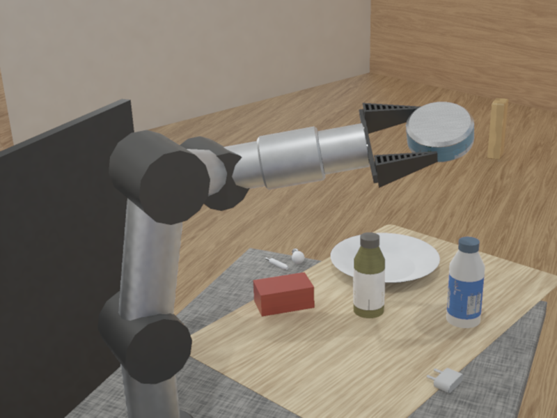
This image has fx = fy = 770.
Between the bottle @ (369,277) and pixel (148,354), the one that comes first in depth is pixel (148,354).
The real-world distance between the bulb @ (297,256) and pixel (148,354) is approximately 57.1 cm.
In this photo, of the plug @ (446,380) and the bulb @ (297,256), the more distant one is the bulb.
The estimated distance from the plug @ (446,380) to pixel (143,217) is 48.2 cm.
